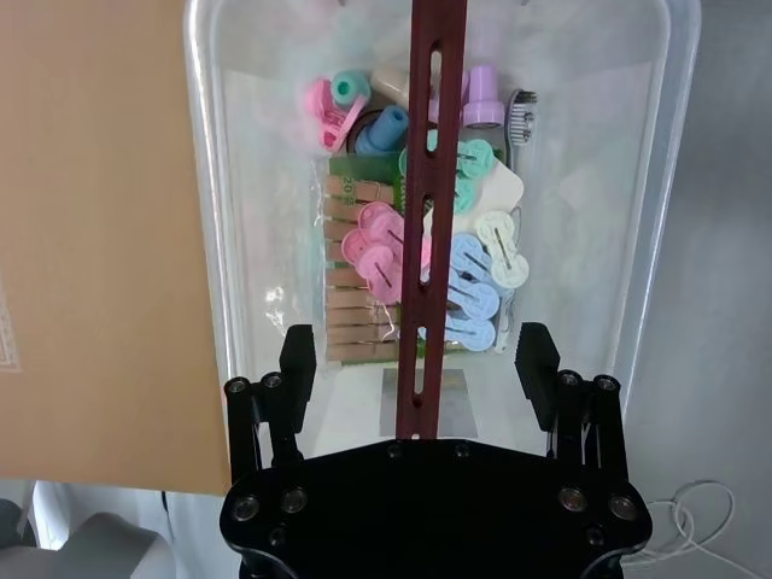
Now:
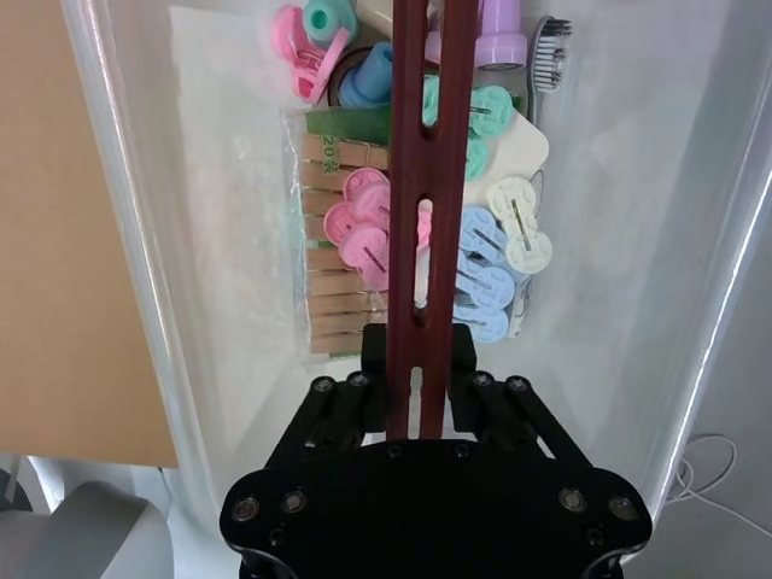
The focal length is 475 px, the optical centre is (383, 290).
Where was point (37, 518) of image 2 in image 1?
[45, 551]
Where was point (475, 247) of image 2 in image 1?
[466, 268]
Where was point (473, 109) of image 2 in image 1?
[462, 155]
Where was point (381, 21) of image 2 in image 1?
[390, 90]
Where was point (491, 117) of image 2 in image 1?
[477, 163]
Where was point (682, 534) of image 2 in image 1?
out of view
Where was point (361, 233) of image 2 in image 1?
[372, 250]
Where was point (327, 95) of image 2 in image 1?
[346, 146]
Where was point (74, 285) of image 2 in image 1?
[112, 310]
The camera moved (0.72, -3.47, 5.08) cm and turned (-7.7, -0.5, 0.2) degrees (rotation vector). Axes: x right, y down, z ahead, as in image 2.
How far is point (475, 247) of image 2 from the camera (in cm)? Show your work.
Match in image 1: (466, 268)
Lens distortion: small
Corrected for the turn = (466, 268) rotated by (7.7, 0.5, -0.2) degrees = (471, 203)
Parallax in y = 203 − 247 = -44 px
Pixels from centre = 203 − 290 = -87 px
Depth = (focal length × move down − pixels from centre × move ahead) / parallax = (475 × (-3.47) − (-87) × 5.08) / (-44) = (-1648.25 − (-441.96)) / (-44) = -1206.29 / (-44) = 27.4 cm
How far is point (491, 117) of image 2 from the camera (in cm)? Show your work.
Match in image 1: (477, 163)
Lens distortion: small
Corrected for the turn = (477, 163) rotated by (7.7, 0.5, -0.2) degrees = (485, 91)
Parallax in y = 91 − 117 = -26 px
Pixels from centre = 91 − 290 = -199 px
Depth = (focal length × move down − pixels from centre × move ahead) / parallax = (475 × (-3.47) − (-199) × 5.08) / (-26) = (-1648.25 − (-1010.92)) / (-26) = -637.33 / (-26) = 24.5 cm
